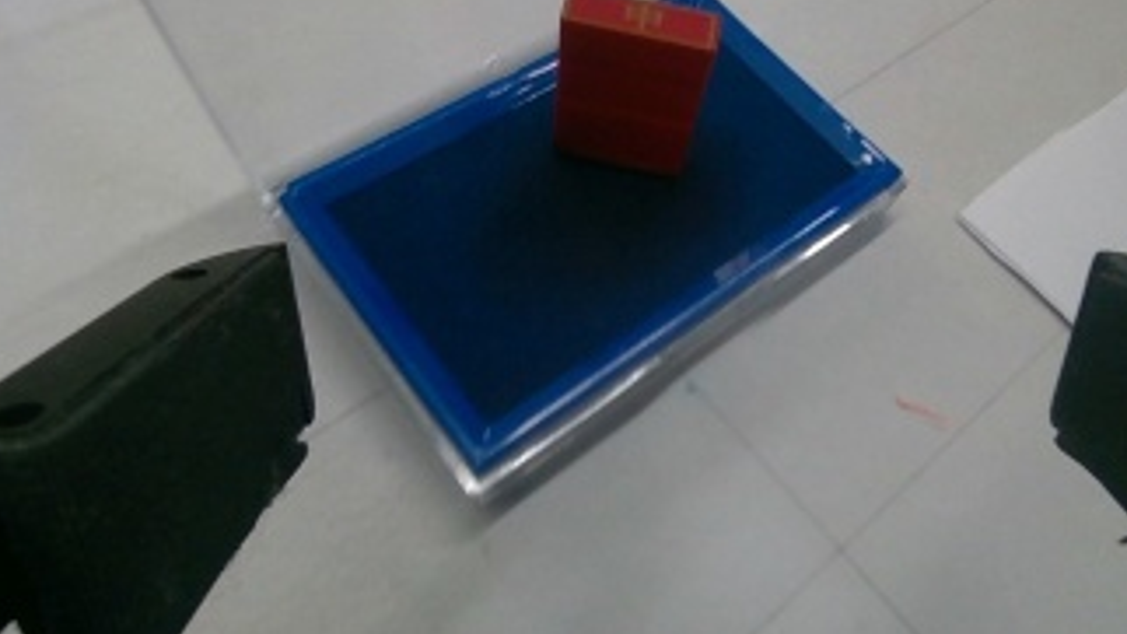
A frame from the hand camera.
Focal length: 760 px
The estimated width of the small red block is 0.032 m.
The blue tray sits 0.173 m from the camera.
The estimated depth of the small red block from the camera is 0.163 m.
